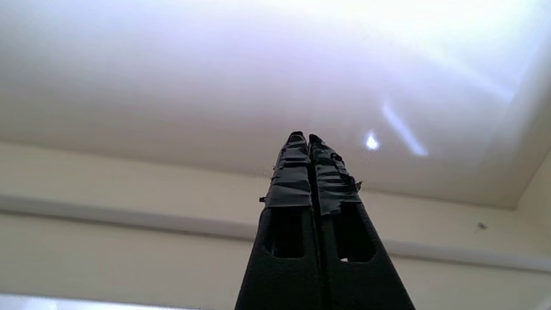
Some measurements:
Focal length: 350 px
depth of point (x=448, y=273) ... 0.237 meters
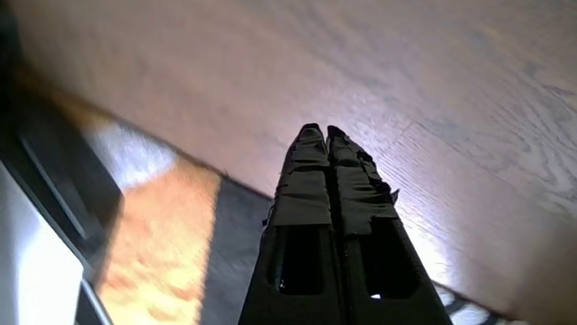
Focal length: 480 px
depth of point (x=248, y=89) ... 0.627 meters
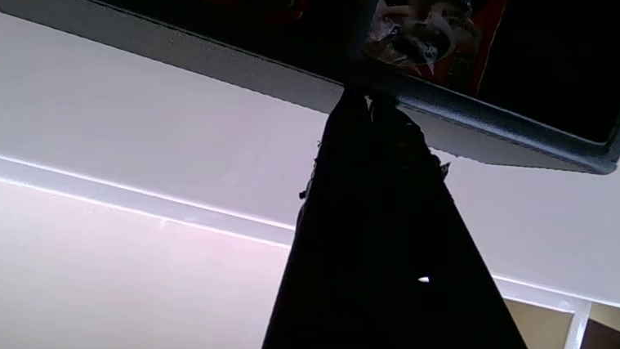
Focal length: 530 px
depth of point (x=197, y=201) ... 0.153 meters
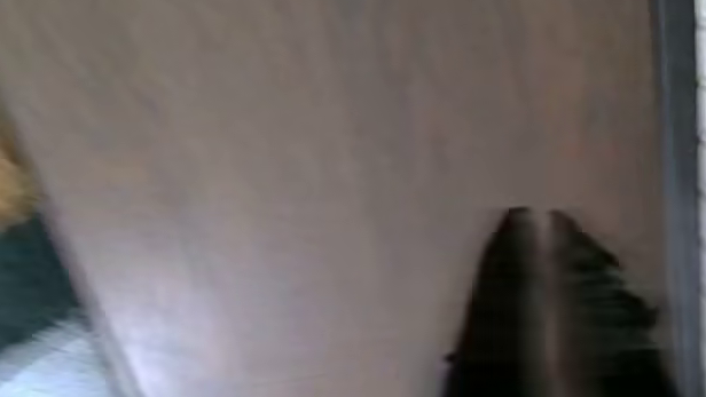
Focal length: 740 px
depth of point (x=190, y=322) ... 0.579 meters
